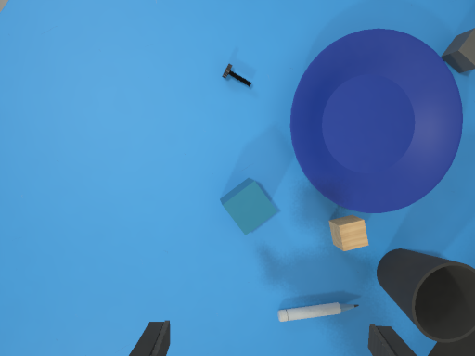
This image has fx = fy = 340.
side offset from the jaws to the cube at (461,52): right 209 mm
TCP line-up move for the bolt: left 15 mm, then up 116 mm
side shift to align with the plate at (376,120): right 132 mm
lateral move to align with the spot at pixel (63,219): left 182 mm
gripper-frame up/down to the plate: up 73 mm
